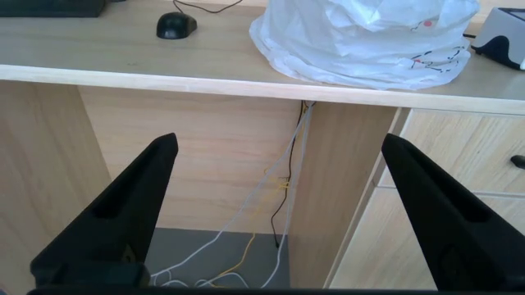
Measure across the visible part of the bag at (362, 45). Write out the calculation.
Actual size ≈ 24.1 cm
Endpoints: (255, 45), (469, 45)
Apparent size = 469 - 255 = 214 px
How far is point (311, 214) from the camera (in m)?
0.740
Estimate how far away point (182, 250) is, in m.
1.104
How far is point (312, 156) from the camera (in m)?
0.739
